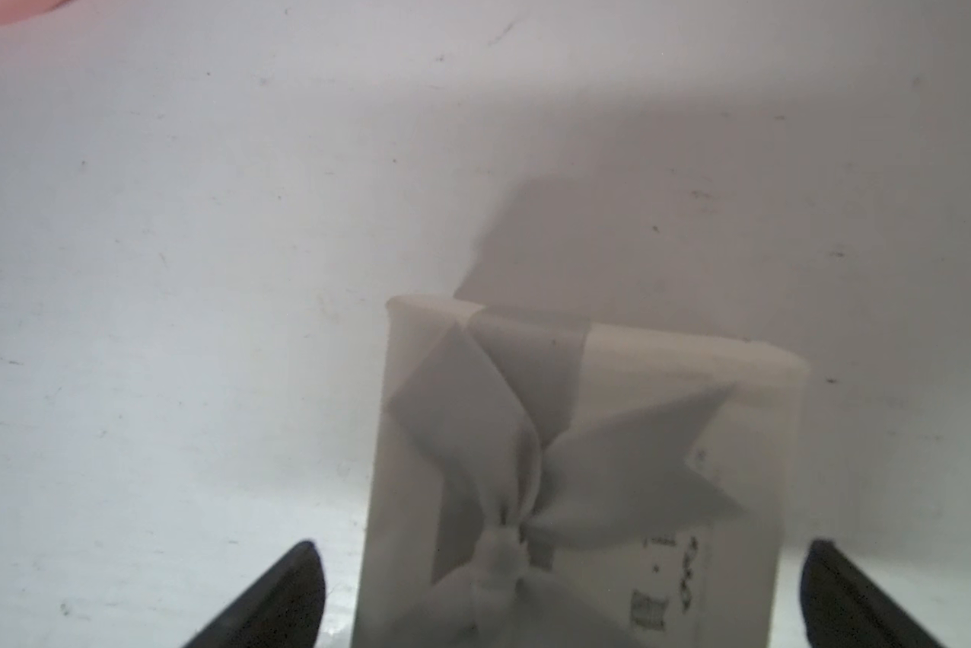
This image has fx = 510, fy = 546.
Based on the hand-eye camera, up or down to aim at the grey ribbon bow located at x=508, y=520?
Up

